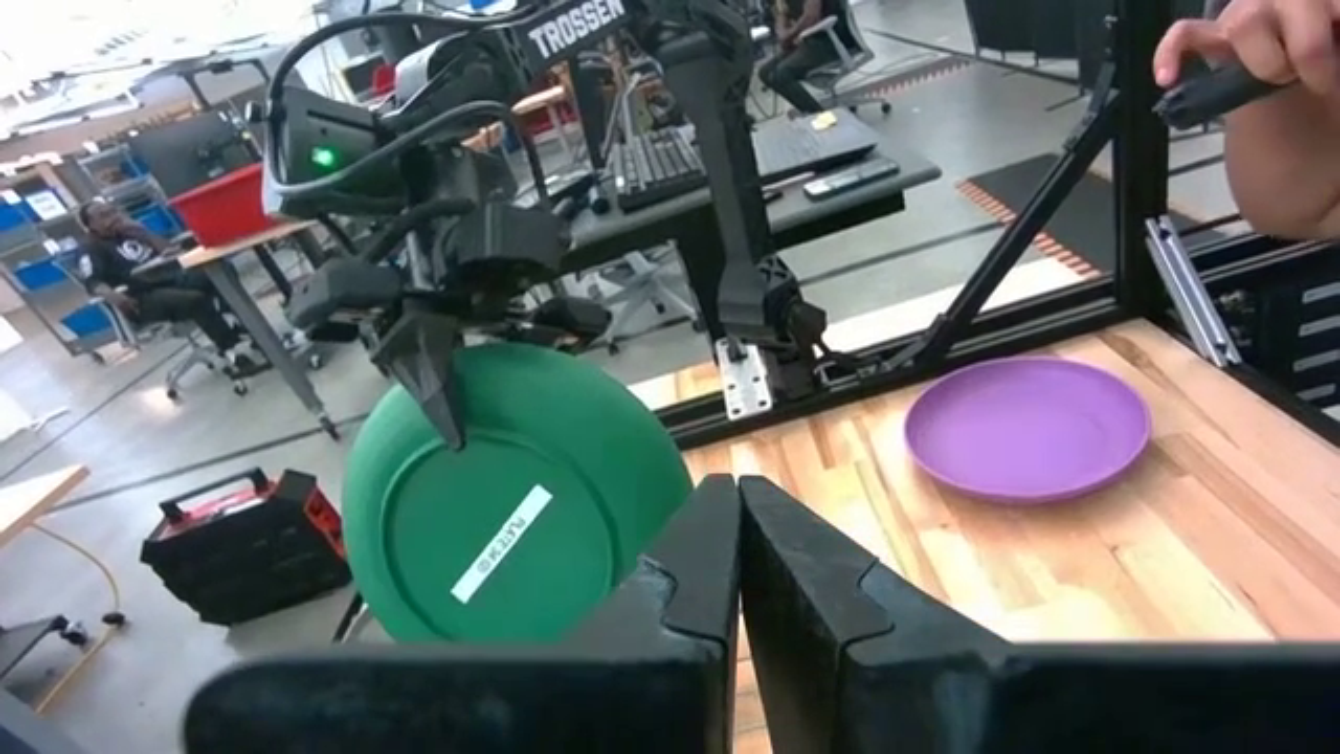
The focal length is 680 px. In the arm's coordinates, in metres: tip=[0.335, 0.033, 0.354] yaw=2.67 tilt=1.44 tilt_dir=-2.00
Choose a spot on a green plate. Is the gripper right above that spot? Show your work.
Green plate: at (499, 530)
Going straight down, the gripper lands: below the picture
Error right in the picture ≈ -0.171 m
Error up in the picture ≈ 0.223 m
Picture right, in the arm's axes = (cos(yaw), sin(yaw)) = (cos(2.67), sin(2.67)) = (-0.891, 0.454)
Picture up, in the arm's axes = (-sin(yaw), cos(yaw)) = (-0.454, -0.891)
Move = error right × picture right + error up × picture up = -0.171 × (-0.891, 0.454) + 0.223 × (-0.454, -0.891) = (0.051, -0.276) m
Goal = tip + move = (0.335, 0.033) + (0.051, -0.276) = (0.386, -0.243) m
Length of the move = √(0.051² + (-0.276)²) = 0.281 m
Lined up (within 0.02 m)? 0.281 ≥ 0.02, so no
